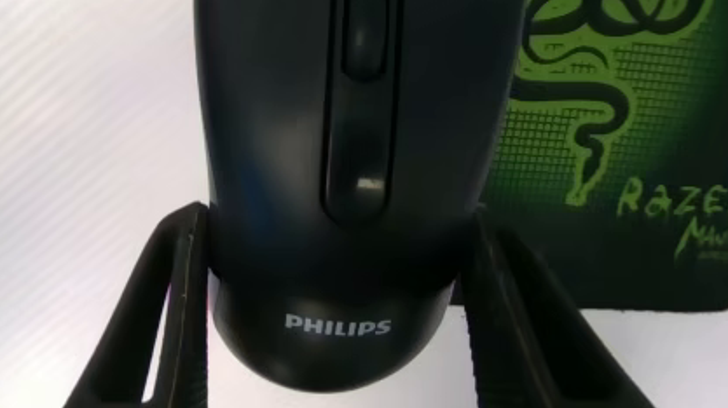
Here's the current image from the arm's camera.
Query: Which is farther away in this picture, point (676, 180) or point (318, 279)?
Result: Point (676, 180).
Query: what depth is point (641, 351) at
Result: 32.2 centimetres.
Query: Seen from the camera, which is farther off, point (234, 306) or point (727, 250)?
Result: Point (727, 250).
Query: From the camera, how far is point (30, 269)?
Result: 22.6 centimetres.
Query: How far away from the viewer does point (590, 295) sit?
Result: 30.1 centimetres.
